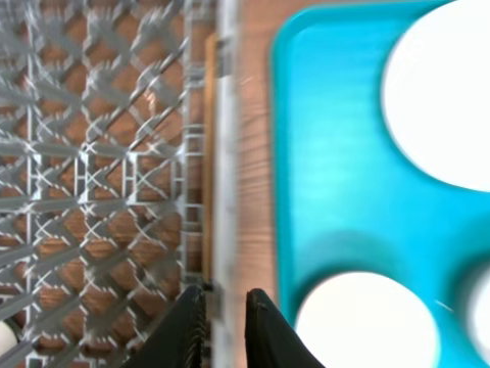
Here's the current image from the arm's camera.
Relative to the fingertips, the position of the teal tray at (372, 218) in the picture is higher.
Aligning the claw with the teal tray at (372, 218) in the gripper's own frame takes 15.2cm to the right and 11.1cm down.
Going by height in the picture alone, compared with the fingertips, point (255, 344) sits lower.
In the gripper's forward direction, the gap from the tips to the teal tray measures 22.5cm.
